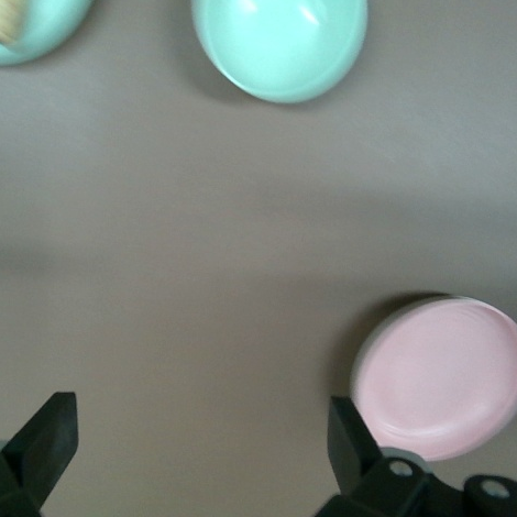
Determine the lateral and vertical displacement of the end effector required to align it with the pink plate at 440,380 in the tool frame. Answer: 248 mm to the right; 104 mm down.
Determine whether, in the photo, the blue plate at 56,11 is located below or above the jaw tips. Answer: Above.
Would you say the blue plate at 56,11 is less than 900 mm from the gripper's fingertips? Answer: yes
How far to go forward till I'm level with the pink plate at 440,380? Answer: About 308 mm.
